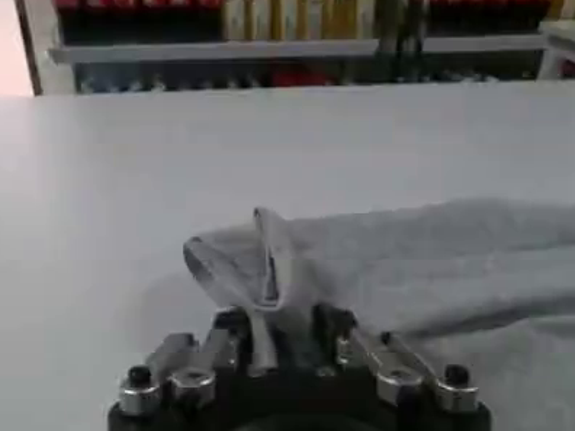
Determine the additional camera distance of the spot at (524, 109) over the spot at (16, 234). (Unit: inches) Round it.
11

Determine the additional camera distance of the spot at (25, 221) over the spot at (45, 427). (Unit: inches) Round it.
5

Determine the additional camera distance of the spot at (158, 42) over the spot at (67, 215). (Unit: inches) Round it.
36

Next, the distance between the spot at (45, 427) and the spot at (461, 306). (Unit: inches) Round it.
7

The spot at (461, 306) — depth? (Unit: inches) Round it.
9

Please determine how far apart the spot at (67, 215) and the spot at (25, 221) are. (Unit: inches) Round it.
1

